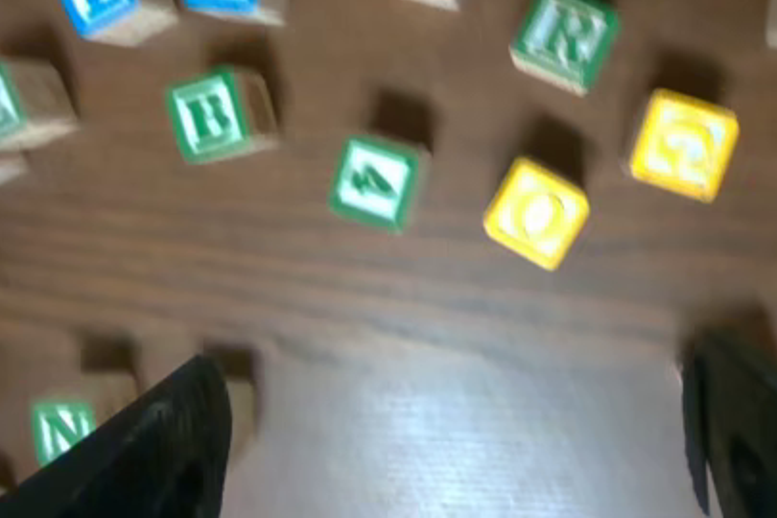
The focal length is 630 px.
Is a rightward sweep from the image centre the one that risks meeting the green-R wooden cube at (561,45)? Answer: Yes
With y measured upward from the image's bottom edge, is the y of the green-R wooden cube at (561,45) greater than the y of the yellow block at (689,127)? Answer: Yes
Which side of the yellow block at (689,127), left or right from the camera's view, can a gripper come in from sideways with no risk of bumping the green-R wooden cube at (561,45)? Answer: Right
